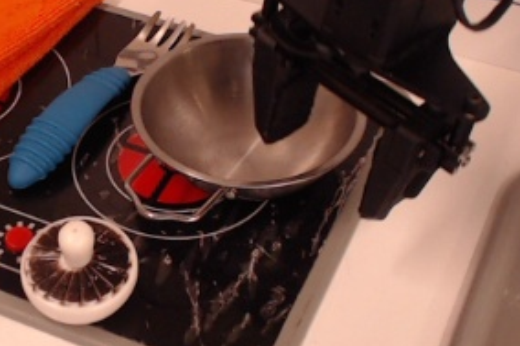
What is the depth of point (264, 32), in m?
0.425
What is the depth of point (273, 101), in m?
0.439
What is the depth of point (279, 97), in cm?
44.0
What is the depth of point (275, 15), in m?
0.427
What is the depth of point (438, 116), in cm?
39.1
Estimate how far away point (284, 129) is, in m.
0.459
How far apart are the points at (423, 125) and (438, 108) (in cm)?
0.9
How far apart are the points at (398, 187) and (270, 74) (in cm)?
6.7
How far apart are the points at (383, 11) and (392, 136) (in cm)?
4.5
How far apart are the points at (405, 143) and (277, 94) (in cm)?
6.5
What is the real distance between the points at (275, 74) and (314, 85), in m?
0.032
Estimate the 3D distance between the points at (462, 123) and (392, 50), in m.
0.035
